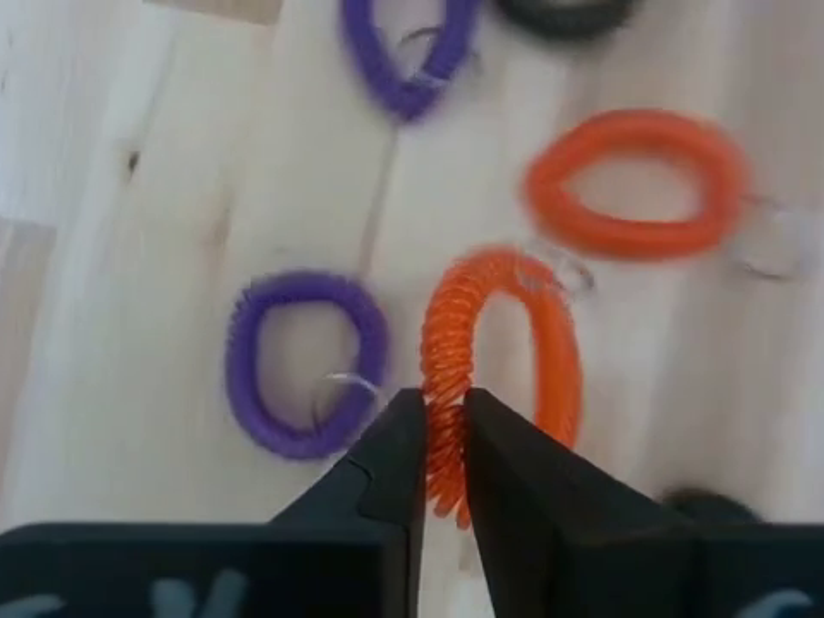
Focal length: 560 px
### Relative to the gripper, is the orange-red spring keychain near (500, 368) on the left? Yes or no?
No.

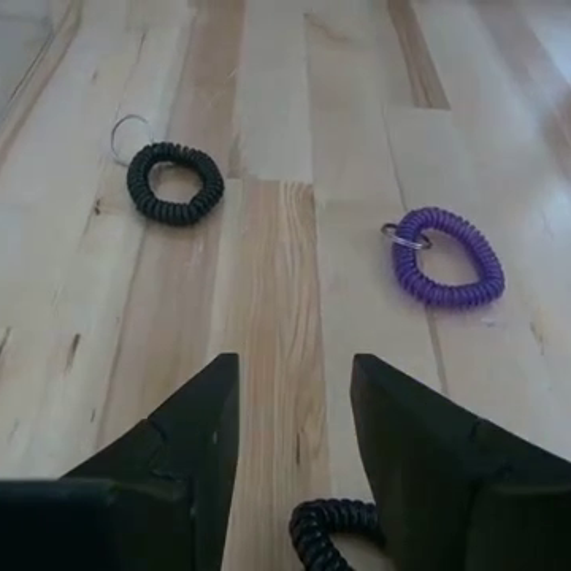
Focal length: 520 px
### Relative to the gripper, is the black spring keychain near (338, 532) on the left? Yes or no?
No.

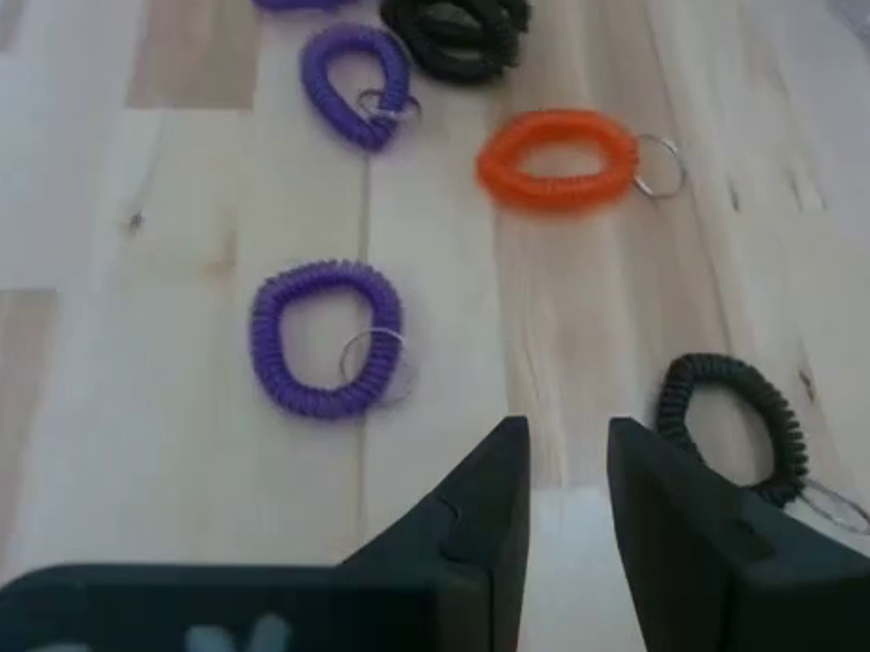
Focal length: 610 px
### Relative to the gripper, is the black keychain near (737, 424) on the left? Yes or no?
No.

